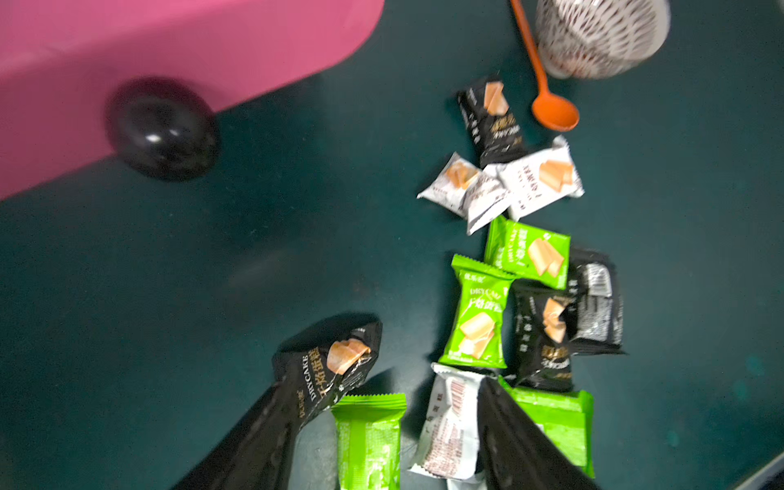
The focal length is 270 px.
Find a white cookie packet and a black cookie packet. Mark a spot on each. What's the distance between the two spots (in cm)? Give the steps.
White cookie packet: at (540, 177), depth ≈ 24.2 cm
Black cookie packet: at (594, 313), depth ≈ 21.9 cm
Gap in the image plane ≈ 11.1 cm
Depth gap = 24.2 - 21.9 = 2.3 cm
Straight-line distance = √(gap in the image plane² + depth gap²) = √(11.1² + 2.3²) = 11.3 cm
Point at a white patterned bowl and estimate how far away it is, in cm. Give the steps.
Location: (581, 50)
Edges: (537, 39), (664, 39)
Size in pixels = 664 - 537 = 127 px
Actual size ≈ 11.0 cm
Depth = focal length × actual size / size in pixels = 270 × 11.0 / 127 = 23.4 cm
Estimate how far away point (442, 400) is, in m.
0.198
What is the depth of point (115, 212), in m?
0.200
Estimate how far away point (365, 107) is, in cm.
24.3
